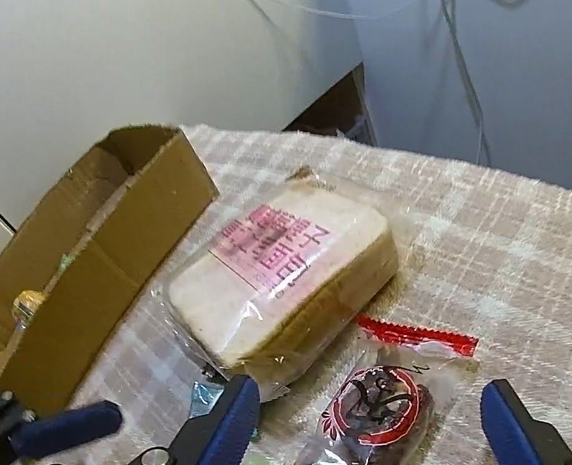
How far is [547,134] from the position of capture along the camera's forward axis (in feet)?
1.668

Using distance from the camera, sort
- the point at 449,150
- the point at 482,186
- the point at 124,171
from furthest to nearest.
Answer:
the point at 449,150, the point at 124,171, the point at 482,186

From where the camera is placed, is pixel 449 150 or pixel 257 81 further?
pixel 449 150

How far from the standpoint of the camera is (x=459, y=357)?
5.72 inches

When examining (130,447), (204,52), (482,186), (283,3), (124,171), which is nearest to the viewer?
(130,447)

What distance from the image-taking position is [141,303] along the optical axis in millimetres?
257

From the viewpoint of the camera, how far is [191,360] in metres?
0.205

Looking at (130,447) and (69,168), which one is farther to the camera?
(69,168)

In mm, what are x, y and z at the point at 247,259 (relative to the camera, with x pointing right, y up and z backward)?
(-19, -13, -183)

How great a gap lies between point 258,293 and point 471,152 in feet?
2.106

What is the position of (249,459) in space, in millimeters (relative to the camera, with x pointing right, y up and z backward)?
(-21, -102, -153)

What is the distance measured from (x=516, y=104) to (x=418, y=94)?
0.627 feet

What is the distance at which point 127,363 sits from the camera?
225 mm

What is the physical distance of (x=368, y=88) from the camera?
2.417 ft

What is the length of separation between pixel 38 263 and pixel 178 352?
0.758 ft

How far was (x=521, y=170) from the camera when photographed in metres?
0.598

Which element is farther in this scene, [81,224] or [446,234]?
[81,224]

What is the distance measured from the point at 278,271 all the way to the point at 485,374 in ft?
0.328

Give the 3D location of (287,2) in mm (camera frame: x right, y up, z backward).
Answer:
(-16, 361, -525)

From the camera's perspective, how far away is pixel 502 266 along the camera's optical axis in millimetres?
165

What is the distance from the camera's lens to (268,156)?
0.310 meters

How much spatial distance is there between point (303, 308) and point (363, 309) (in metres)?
0.043

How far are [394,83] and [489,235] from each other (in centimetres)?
58.4
